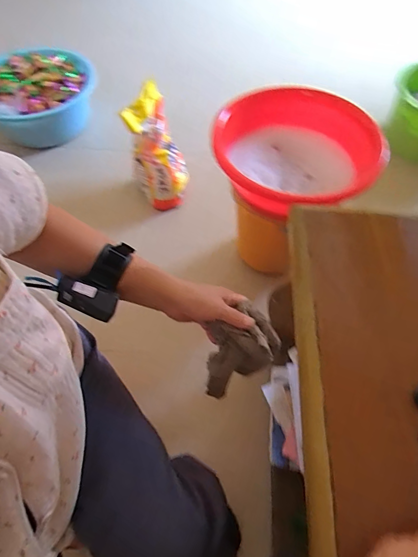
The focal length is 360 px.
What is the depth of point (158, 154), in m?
1.096
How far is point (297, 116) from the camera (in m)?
0.752
